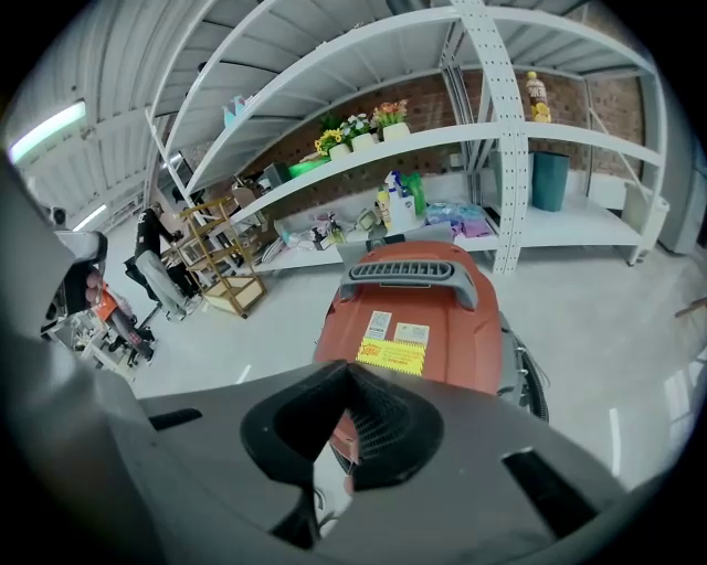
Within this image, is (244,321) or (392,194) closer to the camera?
(392,194)

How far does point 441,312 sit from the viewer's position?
5.80 inches

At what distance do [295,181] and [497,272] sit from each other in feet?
3.37

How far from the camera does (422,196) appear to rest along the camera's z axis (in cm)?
89.2

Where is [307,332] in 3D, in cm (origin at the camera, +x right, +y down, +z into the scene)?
(-20.5, 26.2, 83.0)

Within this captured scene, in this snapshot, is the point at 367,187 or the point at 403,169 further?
the point at 367,187

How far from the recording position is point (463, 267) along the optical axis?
132 millimetres

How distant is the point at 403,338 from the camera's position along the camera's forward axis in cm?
14.7

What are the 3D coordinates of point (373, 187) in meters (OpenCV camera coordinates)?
(0.204, -0.731, 1.175)

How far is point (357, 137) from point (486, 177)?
855 millimetres

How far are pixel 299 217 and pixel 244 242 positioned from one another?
56.2 centimetres

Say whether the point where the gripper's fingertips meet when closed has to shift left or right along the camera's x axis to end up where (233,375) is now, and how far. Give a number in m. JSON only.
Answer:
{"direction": "left", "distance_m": 0.632}

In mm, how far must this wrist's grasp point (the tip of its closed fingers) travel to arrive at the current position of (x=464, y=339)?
108

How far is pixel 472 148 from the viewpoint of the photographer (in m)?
0.70

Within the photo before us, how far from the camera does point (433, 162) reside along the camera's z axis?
91.9 cm

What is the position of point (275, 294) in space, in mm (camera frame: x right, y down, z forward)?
(-548, 92, 1219)

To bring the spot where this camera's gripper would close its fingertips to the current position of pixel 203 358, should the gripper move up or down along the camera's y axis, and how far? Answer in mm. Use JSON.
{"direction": "down", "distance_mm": 518}

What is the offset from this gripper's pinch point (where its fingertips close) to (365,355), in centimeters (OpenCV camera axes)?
(2.4, 1.6, 4.2)

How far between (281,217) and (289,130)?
2.884 ft

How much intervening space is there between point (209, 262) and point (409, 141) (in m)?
1.20

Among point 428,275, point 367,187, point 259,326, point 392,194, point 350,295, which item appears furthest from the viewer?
point 367,187

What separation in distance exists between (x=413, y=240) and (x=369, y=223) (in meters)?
0.67

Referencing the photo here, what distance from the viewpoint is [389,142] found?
47.2 cm

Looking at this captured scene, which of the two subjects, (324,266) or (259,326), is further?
(324,266)

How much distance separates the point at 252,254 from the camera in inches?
49.50

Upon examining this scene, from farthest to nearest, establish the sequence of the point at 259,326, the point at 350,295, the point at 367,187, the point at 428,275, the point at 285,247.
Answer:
the point at 285,247, the point at 367,187, the point at 259,326, the point at 350,295, the point at 428,275

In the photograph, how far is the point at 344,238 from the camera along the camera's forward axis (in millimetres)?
923
